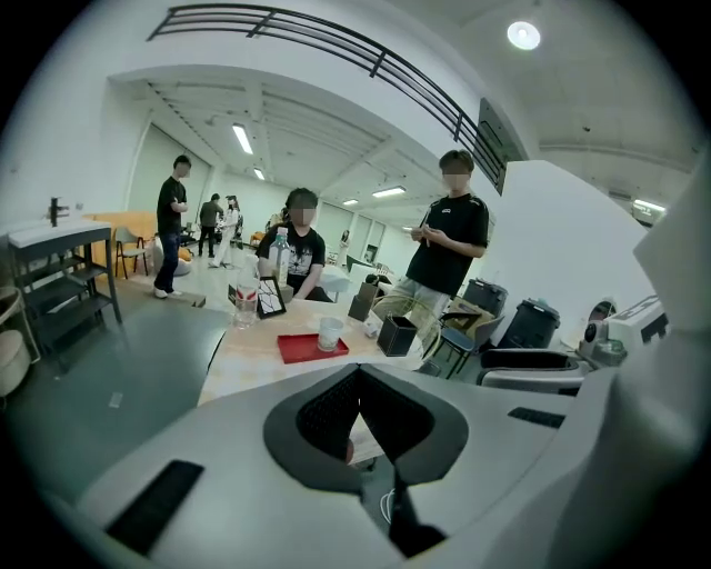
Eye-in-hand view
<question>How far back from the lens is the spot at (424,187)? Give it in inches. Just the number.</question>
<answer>129.2</answer>
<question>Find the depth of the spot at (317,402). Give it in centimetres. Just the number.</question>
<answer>6.5</answer>
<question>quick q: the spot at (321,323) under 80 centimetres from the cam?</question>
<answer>yes</answer>
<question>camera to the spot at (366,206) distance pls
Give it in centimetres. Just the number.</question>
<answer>530.2</answer>
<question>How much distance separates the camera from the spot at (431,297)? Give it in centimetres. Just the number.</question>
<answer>101.7</answer>
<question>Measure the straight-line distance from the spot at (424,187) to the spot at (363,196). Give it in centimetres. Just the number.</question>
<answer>215.6</answer>
